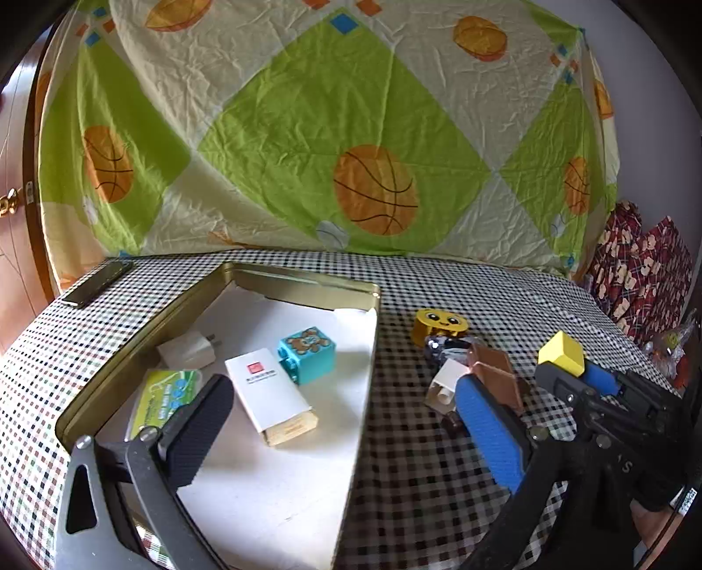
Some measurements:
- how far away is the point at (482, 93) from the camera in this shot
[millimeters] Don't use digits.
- Three hundred thirty-seven millimetres.
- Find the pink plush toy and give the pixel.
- Pink plush toy not found.
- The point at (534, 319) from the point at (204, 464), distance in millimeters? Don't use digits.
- Four hundred seventy-five millimetres.
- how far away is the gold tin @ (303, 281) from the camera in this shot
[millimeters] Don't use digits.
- Three hundred twelve millimetres.
